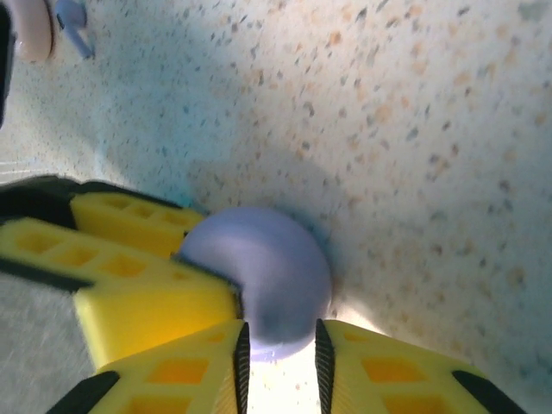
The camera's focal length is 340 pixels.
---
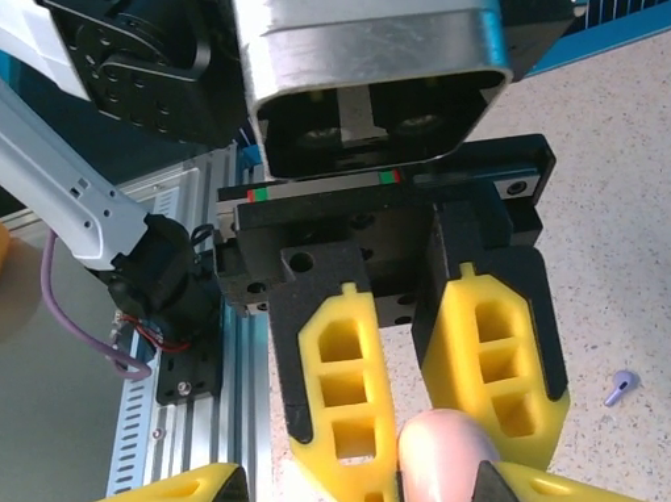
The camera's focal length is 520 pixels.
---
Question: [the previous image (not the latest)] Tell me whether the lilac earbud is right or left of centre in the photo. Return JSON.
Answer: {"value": "left"}

